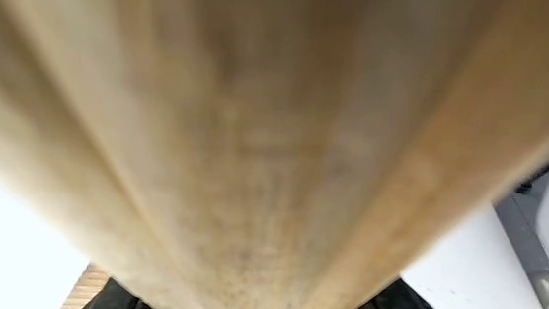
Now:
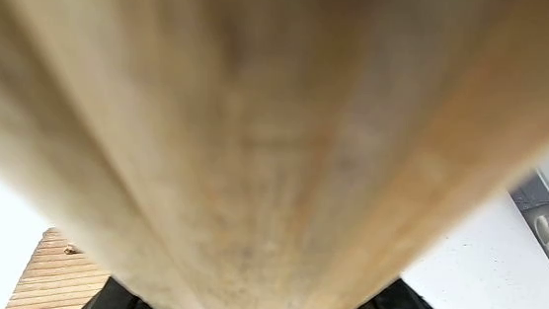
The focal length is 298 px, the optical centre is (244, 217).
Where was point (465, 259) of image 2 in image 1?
out of view
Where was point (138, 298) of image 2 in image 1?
on the gripper
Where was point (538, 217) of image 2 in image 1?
[540, 280]
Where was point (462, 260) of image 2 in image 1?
out of view
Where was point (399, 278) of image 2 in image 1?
on the gripper
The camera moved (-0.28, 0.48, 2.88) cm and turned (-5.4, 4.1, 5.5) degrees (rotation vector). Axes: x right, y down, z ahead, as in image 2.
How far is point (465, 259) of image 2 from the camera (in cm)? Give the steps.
In image 1: out of view, so can't triangulate
Estimated depth ≈ 22.8 cm
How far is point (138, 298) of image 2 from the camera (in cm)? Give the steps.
In image 1: it moves with the camera, so can't triangulate
Estimated depth ≈ 6.4 cm
